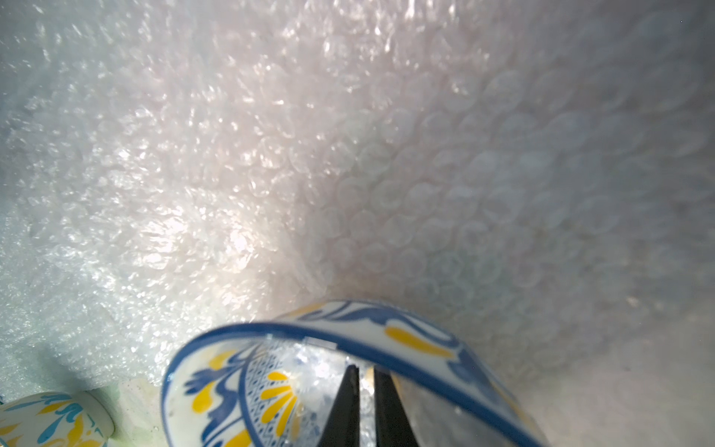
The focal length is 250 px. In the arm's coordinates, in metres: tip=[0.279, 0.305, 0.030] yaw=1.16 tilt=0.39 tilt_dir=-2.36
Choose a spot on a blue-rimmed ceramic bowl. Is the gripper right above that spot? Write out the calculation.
Blue-rimmed ceramic bowl: at (251, 382)
Going straight down, the gripper lands at: (373, 341)
Gap right in the picture ≈ -0.048 m
Gap up in the picture ≈ -0.018 m
Picture right, in the arm's axes = (cos(yaw), sin(yaw)) = (cos(1.16), sin(1.16)) = (0.399, 0.917)
Picture up, in the arm's axes = (-sin(yaw), cos(yaw)) = (-0.917, 0.399)
Move = gap right * picture right + gap up * picture up = -0.048 * (0.399, 0.917) + (-0.018) * (-0.917, 0.399) = (-0.003, -0.051) m
New position = tip + move = (0.279, 0.305) + (-0.003, -0.051) = (0.276, 0.254) m
Distance to move = sqrt((-0.003)^2 + (-0.051)^2) = 0.051 m
Lined up (within 0.02 m)? 0.051 >= 0.02, so no
